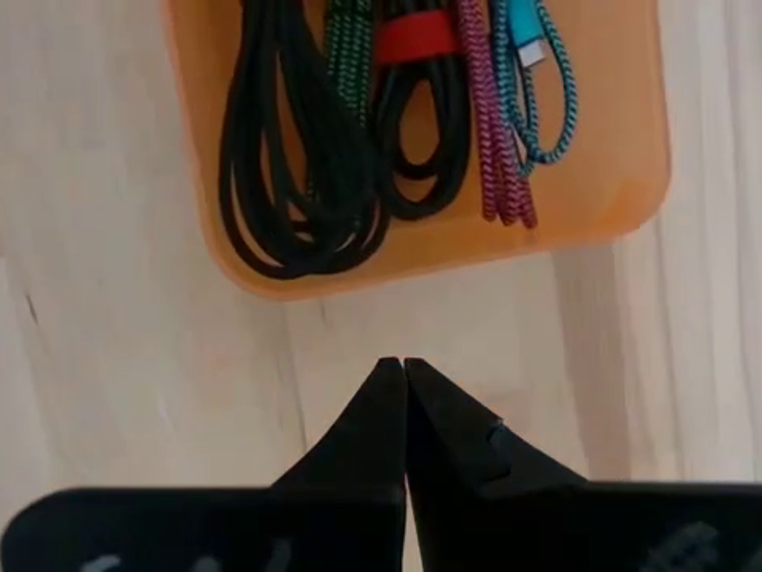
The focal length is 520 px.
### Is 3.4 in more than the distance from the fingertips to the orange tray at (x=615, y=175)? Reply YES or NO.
NO

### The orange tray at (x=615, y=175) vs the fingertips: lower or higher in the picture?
higher

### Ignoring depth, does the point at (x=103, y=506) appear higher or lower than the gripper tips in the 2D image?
lower

